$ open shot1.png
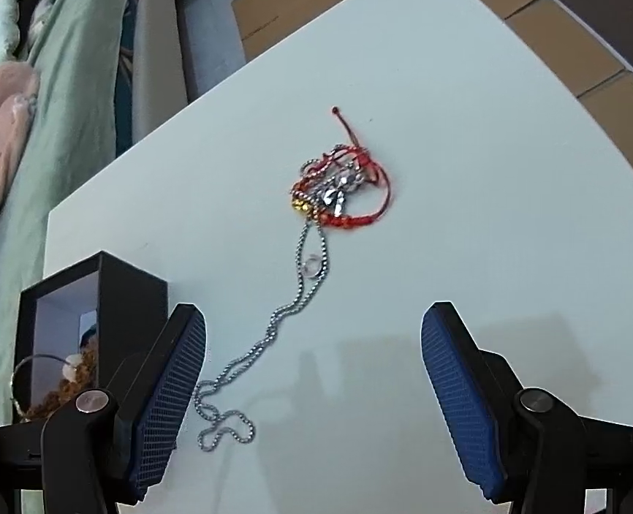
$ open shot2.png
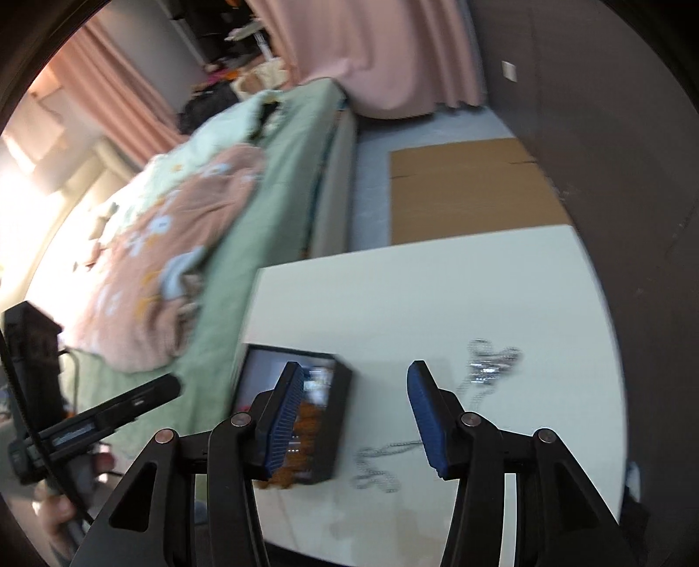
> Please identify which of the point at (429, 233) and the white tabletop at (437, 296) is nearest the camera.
The white tabletop at (437, 296).
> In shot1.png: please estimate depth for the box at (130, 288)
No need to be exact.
About 256 mm from the camera.
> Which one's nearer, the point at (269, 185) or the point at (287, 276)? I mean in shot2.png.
The point at (287, 276), I think.
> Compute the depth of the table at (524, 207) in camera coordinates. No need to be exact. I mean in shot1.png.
192 mm or so.
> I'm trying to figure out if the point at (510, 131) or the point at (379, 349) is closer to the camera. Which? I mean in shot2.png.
Looks like the point at (379, 349).
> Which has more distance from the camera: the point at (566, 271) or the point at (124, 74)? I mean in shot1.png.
Probably the point at (124, 74).
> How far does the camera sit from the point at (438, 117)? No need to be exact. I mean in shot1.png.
Roughly 231 mm.
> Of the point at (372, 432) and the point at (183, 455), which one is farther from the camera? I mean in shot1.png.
The point at (183, 455) is the farther one.
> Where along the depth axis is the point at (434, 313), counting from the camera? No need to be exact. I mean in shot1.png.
Roughly 110 mm from the viewpoint.
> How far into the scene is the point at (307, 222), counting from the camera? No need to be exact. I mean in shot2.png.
The camera is 585 mm from the point at (307, 222).
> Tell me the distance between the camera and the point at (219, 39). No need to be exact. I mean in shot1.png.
It's 1164 mm away.
